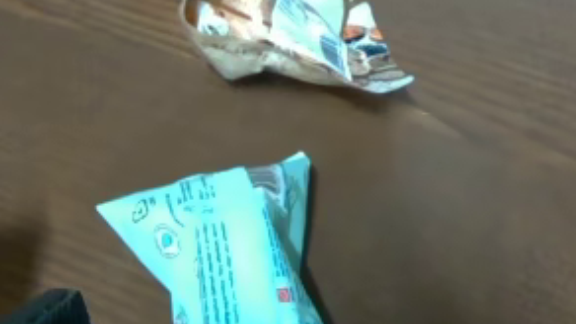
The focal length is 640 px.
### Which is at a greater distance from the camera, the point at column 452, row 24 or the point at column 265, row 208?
The point at column 452, row 24.

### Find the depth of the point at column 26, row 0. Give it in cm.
39.9 cm.

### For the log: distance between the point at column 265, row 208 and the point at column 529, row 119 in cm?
16.6 cm.

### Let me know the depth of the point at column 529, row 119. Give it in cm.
32.7 cm.

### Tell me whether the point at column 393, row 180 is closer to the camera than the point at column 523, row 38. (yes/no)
Yes.

